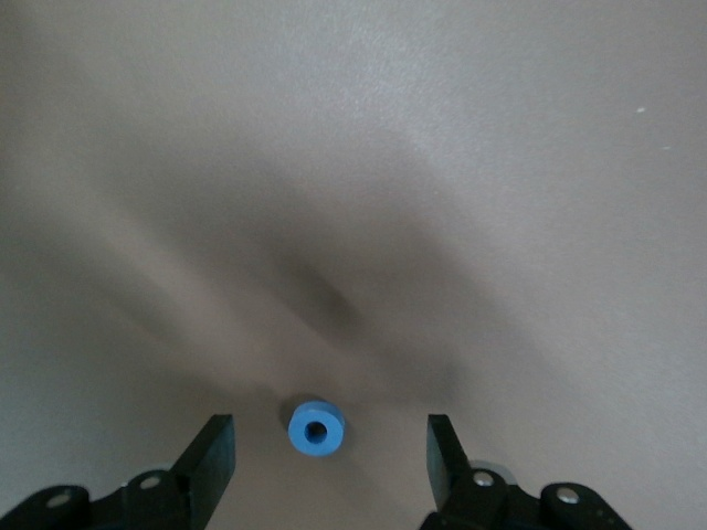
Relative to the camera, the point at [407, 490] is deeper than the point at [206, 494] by 8.1 centimetres.
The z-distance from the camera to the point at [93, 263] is 18.6 centimetres.
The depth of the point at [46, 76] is 16.8 centimetres.
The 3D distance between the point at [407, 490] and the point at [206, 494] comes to 11.4 centimetres.
